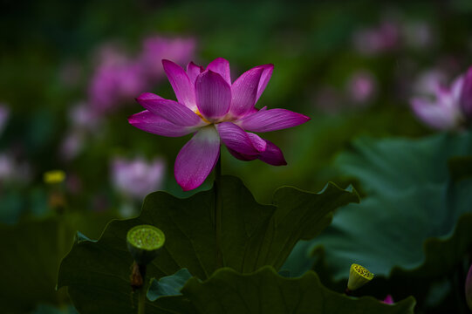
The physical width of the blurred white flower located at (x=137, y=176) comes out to 5 inches.
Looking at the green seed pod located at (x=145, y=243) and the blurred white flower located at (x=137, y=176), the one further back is the blurred white flower.
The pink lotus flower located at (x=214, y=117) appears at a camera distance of 44 inches.
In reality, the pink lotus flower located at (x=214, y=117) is 9 inches wide.
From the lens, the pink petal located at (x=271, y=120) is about 44 inches away.
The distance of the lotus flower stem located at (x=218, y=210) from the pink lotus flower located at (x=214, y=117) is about 5 inches.
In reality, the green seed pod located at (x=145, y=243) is 2 inches wide.
